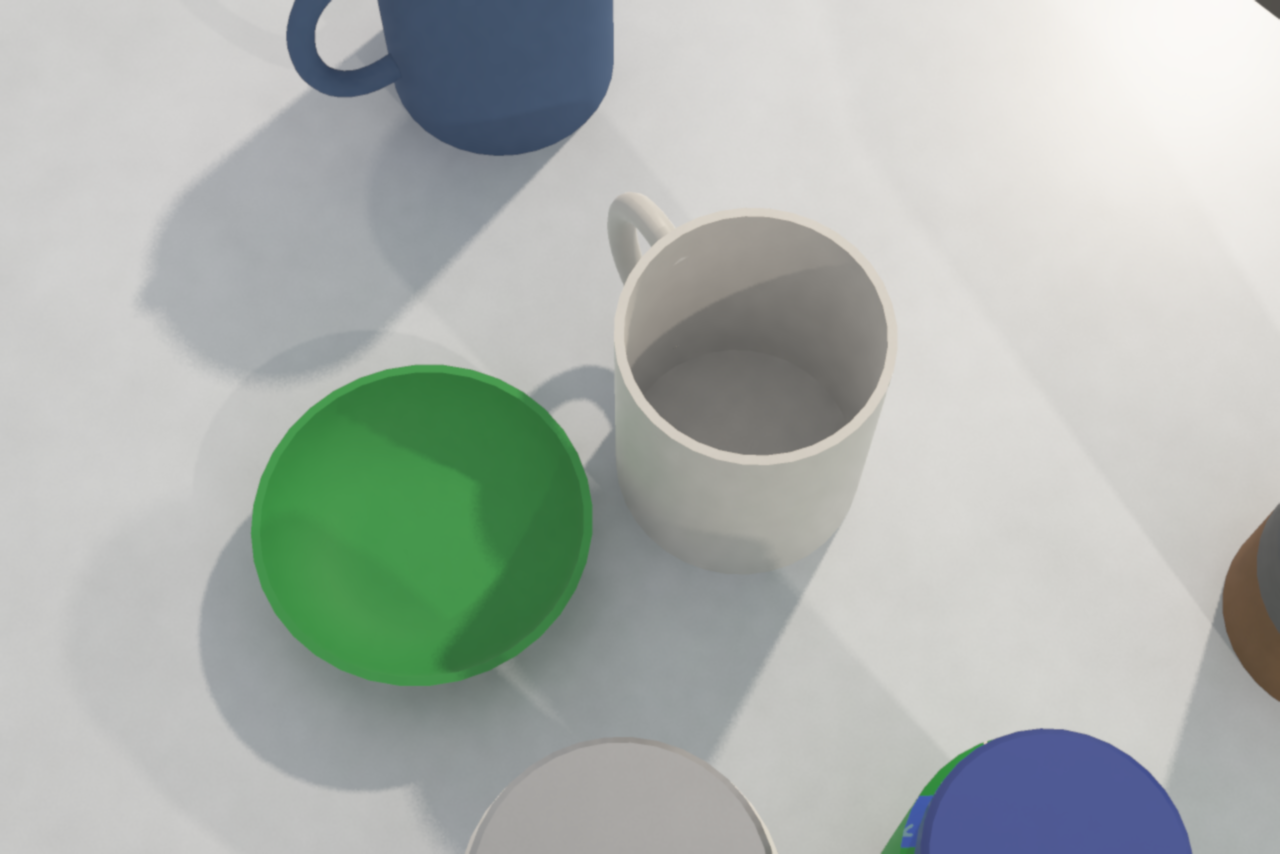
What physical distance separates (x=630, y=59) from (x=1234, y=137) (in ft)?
0.759

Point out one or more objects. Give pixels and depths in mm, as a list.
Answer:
- bowl (421, 525): 672 mm

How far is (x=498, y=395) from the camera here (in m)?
0.669

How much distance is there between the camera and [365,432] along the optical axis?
0.676 m

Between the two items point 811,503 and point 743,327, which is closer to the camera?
point 811,503

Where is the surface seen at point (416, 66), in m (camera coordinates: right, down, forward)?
(-0.080, -0.128, 0.694)

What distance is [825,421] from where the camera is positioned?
27.07 inches

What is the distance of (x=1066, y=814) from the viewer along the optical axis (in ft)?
1.615

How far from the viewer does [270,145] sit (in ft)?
2.408

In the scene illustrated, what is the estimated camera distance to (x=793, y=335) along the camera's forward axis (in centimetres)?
67.6

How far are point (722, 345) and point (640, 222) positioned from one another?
0.085 metres

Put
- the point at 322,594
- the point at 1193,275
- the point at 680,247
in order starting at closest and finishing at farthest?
the point at 680,247, the point at 322,594, the point at 1193,275

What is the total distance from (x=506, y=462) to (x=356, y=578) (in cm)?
6.5

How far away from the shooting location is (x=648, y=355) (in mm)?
665

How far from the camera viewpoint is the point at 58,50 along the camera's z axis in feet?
2.458

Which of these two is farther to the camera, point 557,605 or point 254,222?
point 254,222

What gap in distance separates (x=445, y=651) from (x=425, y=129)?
0.678 feet

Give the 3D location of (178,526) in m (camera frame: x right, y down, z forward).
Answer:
(-0.160, 0.035, 0.676)
